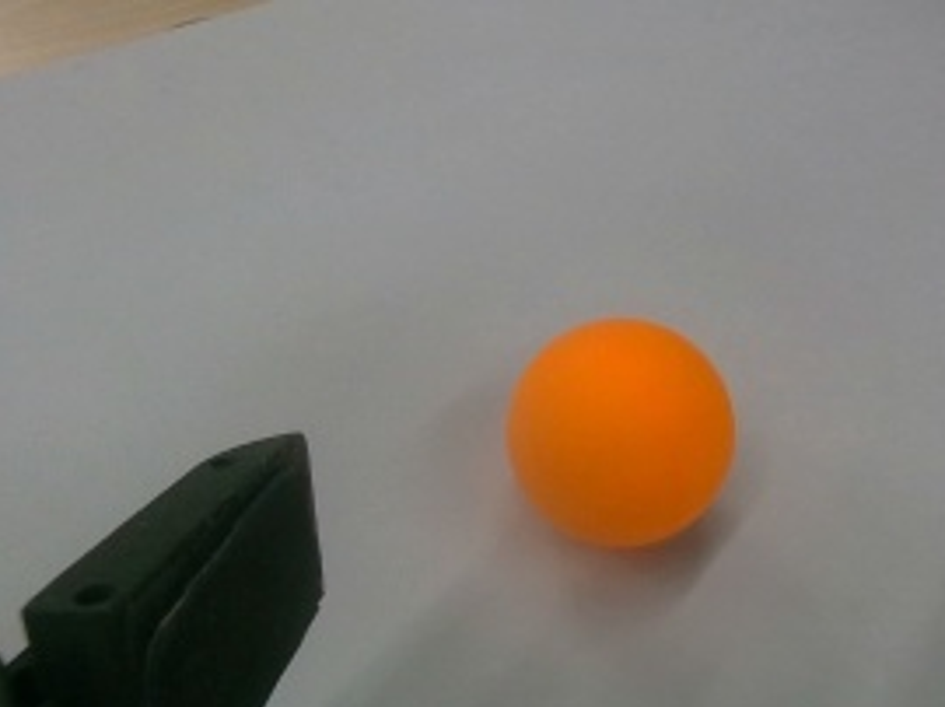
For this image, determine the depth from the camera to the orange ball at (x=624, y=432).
11.9 centimetres.
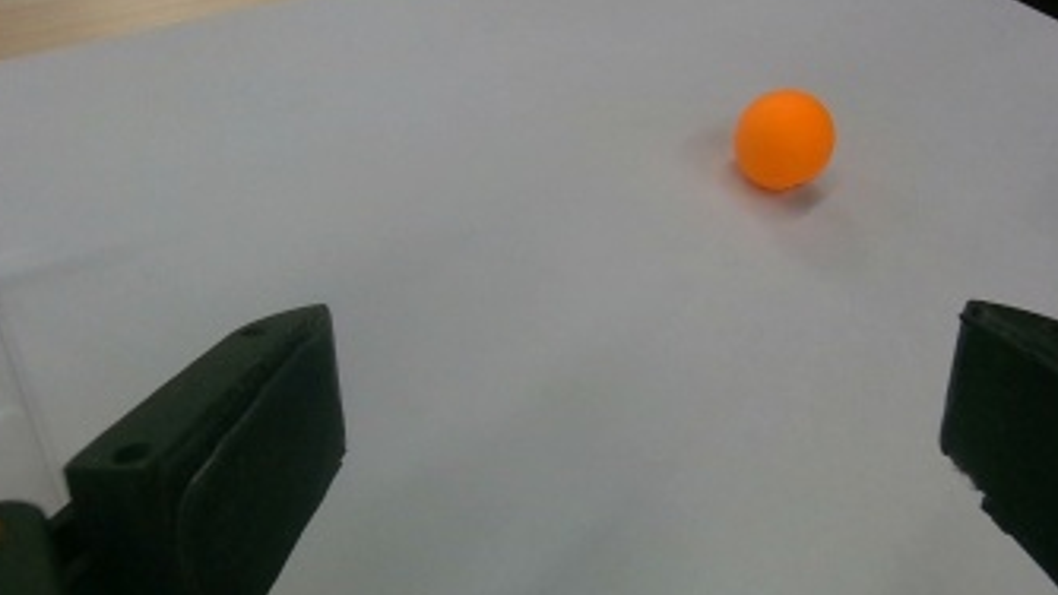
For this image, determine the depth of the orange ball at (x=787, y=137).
26.6 centimetres.
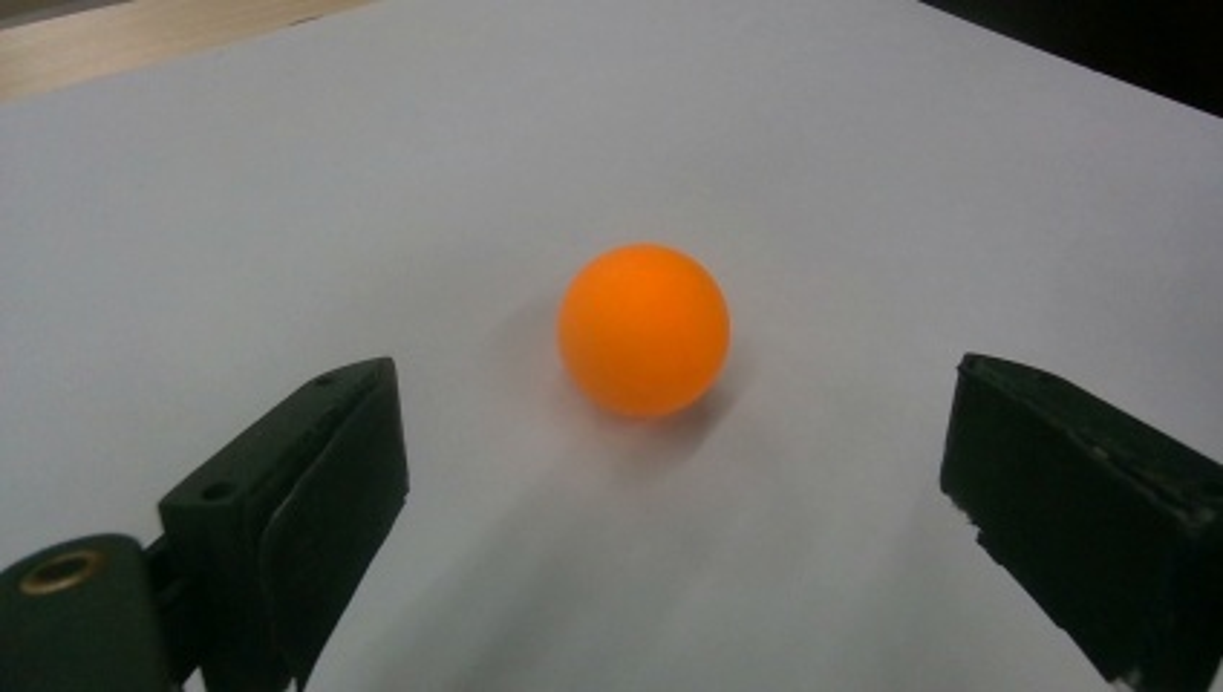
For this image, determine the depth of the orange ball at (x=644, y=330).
13.1 centimetres.
